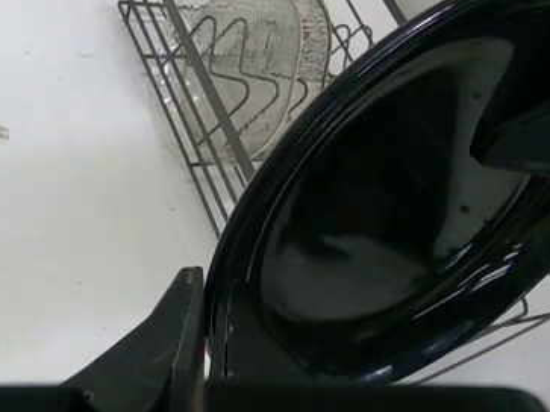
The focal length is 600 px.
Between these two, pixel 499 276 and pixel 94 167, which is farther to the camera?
pixel 94 167

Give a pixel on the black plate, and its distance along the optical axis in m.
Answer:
(406,190), 0.181 m

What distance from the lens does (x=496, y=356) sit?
56.6cm

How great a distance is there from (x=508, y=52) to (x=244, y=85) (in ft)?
0.950

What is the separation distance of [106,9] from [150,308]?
0.282 metres

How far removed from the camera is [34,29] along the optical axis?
474mm

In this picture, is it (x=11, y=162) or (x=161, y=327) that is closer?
(x=161, y=327)

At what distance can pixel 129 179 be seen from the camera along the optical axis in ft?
1.471

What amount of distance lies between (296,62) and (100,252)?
19.7 cm

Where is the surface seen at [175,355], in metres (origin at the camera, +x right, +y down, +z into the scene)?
(-0.016, 0.023, 0.092)

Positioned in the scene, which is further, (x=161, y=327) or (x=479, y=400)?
(x=161, y=327)

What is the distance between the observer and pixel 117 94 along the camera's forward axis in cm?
48.4

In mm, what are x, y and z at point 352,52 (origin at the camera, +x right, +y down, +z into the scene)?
(88, -177, 699)

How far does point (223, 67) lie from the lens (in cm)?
47.4

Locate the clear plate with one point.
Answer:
(249, 50)

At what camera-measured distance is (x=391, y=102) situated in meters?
0.154

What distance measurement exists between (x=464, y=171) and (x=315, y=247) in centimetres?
5.4

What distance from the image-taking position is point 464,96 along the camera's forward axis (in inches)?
6.40

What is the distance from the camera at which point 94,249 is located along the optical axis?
404 millimetres

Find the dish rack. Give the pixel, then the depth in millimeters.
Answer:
[191, 143], 497 millimeters
